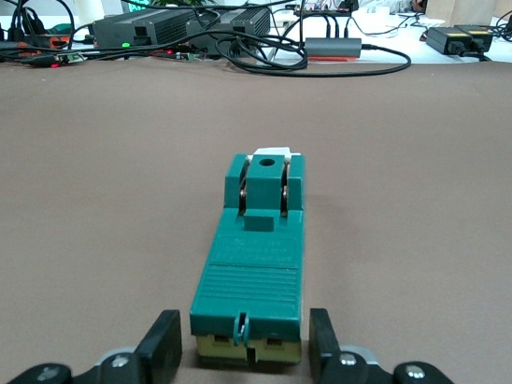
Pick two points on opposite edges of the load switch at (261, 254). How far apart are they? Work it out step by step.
True span ≈ 4.3 cm
Edges: (208, 253), (303, 256)
Span in pixels = √((303 − 208)² + (256 − 253)²) = 95 px
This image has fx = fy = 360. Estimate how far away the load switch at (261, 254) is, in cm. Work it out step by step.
Depth = focal length × true span / span in pixels = 360 × 4.3 / 95 = 16.3 cm
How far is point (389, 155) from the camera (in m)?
0.305
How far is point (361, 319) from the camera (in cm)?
16.8
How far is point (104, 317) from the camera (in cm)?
17.3
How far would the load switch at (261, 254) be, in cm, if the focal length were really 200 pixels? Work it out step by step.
Depth = focal length × true span / span in pixels = 200 × 4.3 / 95 = 9.1 cm
